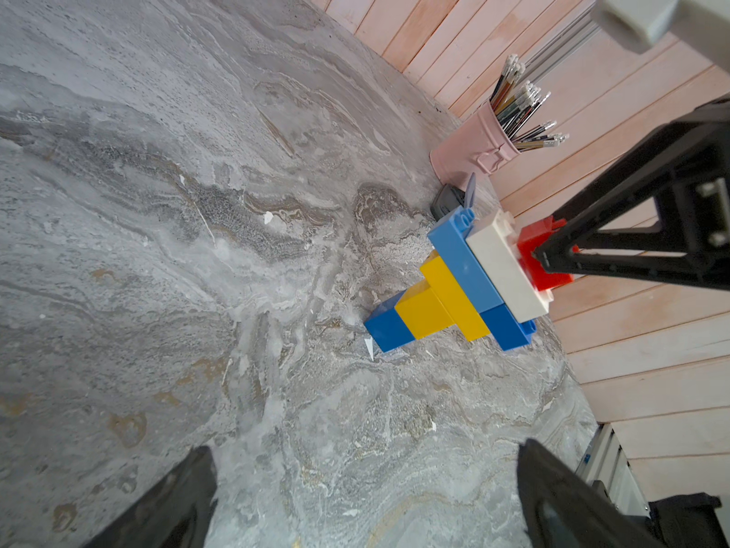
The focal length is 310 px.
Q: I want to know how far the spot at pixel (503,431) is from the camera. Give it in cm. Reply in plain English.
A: The estimated depth of the spot at pixel (503,431) from the camera is 34.6 centimetres.
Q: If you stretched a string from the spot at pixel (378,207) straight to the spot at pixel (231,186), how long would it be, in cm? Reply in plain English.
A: The spot at pixel (231,186) lies at a distance from the spot at pixel (378,207) of about 16.7 centimetres.
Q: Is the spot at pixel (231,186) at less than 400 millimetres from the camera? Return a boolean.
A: true
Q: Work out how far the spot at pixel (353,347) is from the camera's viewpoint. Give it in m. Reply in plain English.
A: The spot at pixel (353,347) has a depth from the camera of 0.249 metres.
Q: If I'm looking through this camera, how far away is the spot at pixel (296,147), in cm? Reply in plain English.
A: Seen from the camera, the spot at pixel (296,147) lies at a depth of 30.1 centimetres.
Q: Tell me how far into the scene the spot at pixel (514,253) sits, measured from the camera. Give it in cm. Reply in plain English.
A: The distance between the lens and the spot at pixel (514,253) is 17.8 centimetres.
